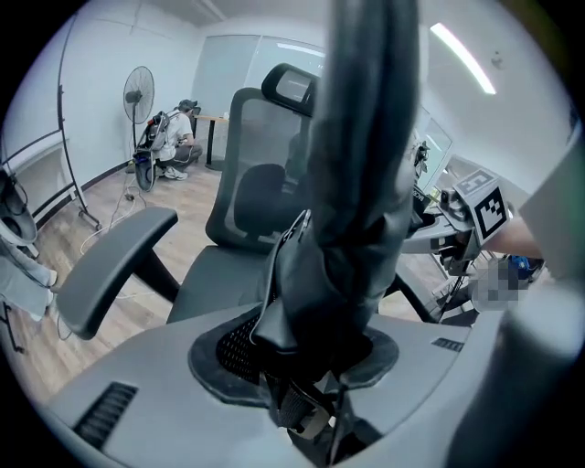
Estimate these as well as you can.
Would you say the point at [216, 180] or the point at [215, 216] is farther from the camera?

The point at [216, 180].

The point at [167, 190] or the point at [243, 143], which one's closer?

The point at [243, 143].

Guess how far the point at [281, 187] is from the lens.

44.0 cm.

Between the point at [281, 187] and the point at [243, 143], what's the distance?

19.2 cm.

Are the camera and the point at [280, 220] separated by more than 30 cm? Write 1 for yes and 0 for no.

1

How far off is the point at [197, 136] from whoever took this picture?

212.8 cm.

